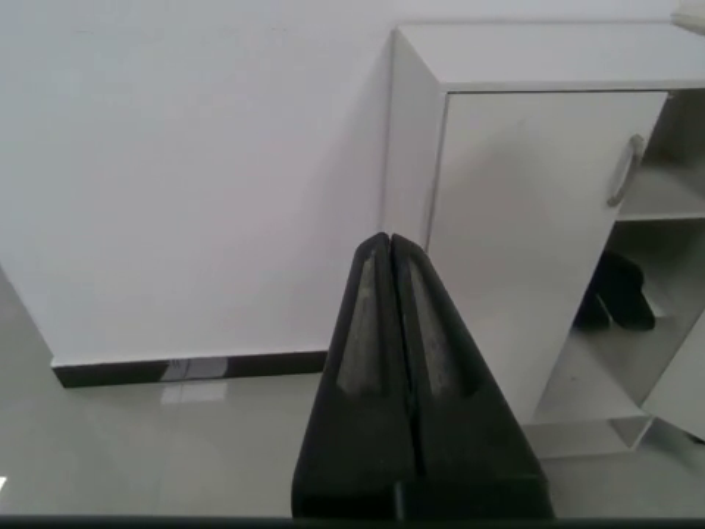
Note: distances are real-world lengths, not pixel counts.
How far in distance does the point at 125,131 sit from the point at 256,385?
554 mm

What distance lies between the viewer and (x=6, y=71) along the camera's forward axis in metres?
0.595

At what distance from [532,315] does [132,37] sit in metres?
0.624

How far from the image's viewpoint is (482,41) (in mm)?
562

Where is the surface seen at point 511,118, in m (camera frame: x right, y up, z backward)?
(0.155, 0.142, -0.465)

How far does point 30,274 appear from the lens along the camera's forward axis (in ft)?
2.598

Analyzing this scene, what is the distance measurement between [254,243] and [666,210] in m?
0.603

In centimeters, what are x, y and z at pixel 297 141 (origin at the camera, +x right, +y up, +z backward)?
(-8.1, 17.9, -70.2)

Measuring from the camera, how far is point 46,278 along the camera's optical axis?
2.634ft

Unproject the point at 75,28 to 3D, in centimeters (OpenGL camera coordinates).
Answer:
(-33.6, 28.6, -57.7)

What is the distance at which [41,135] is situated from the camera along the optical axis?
651 millimetres

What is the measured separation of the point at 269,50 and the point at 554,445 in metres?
0.827

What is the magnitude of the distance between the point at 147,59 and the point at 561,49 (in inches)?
19.82

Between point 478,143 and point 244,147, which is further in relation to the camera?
point 244,147

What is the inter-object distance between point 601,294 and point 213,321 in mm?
680

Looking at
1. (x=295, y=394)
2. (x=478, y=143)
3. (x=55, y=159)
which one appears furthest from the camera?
(x=295, y=394)

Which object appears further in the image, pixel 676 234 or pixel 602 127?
pixel 676 234

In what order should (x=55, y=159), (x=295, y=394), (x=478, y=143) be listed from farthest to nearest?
(x=295, y=394) → (x=55, y=159) → (x=478, y=143)

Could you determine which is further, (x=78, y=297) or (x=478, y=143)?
(x=78, y=297)

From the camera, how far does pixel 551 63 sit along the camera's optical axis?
49.3 cm

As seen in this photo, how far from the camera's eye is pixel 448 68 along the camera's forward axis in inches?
18.62

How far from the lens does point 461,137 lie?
471 mm

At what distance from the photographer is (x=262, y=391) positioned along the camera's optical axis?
97.1cm
